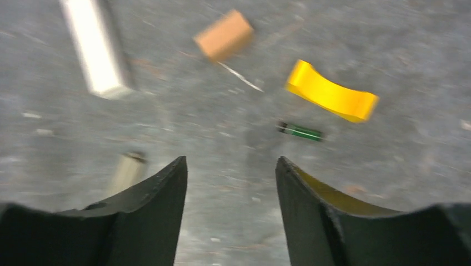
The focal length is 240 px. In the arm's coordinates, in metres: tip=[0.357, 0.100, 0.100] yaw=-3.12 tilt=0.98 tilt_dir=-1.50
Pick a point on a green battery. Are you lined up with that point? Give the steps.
Green battery: pixel (291, 129)
Where the gripper would land, going straight down: (239, 159)
Error right in the image ≈ 0.053 m
Error up in the image ≈ 0.029 m
Image right, in the arm's axes = (cos(yaw), sin(yaw)) = (cos(-3.12), sin(-3.12)) = (-1.000, -0.022)
Image up, in the arm's axes = (-sin(yaw), cos(yaw)) = (0.022, -1.000)
Move = error right * image right + error up * image up = 0.053 * (-1.000, -0.022) + 0.029 * (0.022, -1.000) = (-0.052, -0.030) m
Target = tip + move = (0.357, 0.100) + (-0.052, -0.030) = (0.305, 0.070) m
Length of the move = sqrt((-0.052)^2 + (-0.030)^2) = 0.060 m
Lined up (within 0.02 m)? 0.060 >= 0.02, so no
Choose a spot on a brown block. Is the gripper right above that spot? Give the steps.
Brown block: pixel (228, 35)
Where the gripper would land, going straight down: (239, 159)
Error right in the image ≈ -0.008 m
Error up in the image ≈ 0.117 m
Image right, in the arm's axes = (cos(yaw), sin(yaw)) = (cos(-3.12), sin(-3.12)) = (-1.000, -0.022)
Image up, in the arm's axes = (-sin(yaw), cos(yaw)) = (0.022, -1.000)
Move = error right * image right + error up * image up = -0.008 * (-1.000, -0.022) + 0.117 * (0.022, -1.000) = (0.011, -0.117) m
Target = tip + move = (0.357, 0.100) + (0.011, -0.117) = (0.368, -0.017) m
Length of the move = sqrt(0.011^2 + (-0.117)^2) = 0.118 m
Lined up (within 0.02 m)? 0.118 >= 0.02, so no
